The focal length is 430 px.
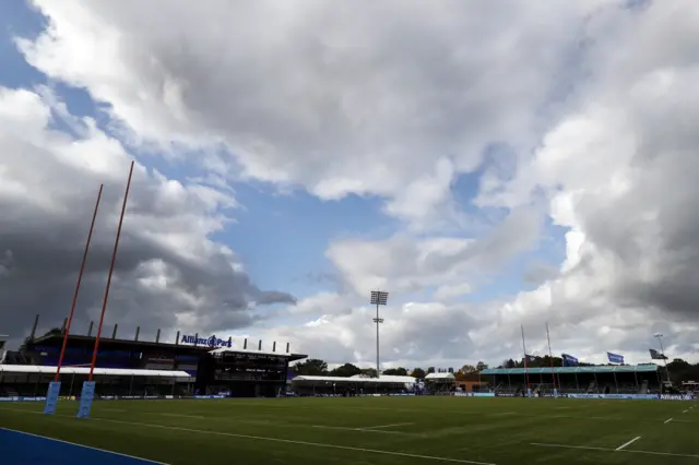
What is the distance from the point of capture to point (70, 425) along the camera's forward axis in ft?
73.7

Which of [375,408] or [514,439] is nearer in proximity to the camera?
[514,439]

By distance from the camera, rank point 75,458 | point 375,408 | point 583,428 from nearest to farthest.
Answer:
point 75,458, point 583,428, point 375,408

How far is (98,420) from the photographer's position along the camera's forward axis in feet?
84.4

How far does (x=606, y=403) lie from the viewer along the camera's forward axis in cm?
5878

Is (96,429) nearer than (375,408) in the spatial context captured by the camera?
Yes

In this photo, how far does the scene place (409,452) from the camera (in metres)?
15.5

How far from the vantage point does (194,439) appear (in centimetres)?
1816

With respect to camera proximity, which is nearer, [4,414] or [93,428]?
[93,428]

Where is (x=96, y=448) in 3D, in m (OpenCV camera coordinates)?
(-8.77, 7.48, 15.01)

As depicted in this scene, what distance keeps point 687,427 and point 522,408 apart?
68.3ft

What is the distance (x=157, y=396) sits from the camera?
76.4 m

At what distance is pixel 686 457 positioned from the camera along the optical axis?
14.8m

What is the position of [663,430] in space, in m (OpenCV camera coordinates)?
(17.17, 10.84, 23.66)

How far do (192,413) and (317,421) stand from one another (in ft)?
42.1

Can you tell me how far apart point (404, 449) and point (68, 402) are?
50.0 meters

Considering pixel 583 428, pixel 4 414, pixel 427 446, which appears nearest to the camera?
pixel 427 446

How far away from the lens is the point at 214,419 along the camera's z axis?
94.1 feet

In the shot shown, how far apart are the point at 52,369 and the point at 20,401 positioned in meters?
19.8

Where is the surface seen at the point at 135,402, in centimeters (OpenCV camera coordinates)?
(-2686, 2137, 5444)

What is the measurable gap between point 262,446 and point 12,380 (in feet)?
246

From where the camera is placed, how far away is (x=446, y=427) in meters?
25.0

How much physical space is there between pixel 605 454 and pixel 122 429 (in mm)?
21215
